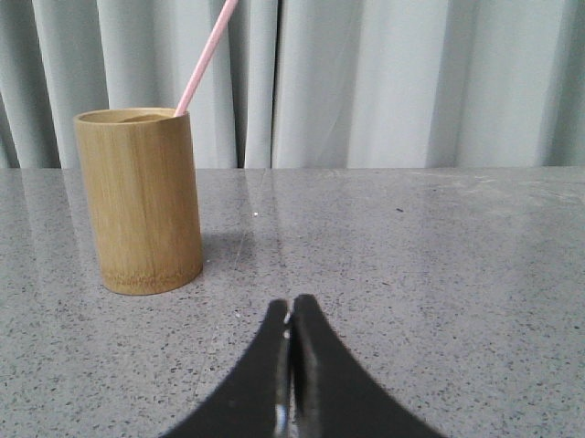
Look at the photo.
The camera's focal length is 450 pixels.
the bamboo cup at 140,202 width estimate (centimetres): 7.4
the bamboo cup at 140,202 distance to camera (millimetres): 313
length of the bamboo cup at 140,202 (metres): 0.149
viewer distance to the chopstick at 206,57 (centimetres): 32.7
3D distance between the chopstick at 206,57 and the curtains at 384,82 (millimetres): 406
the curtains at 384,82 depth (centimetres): 67.1
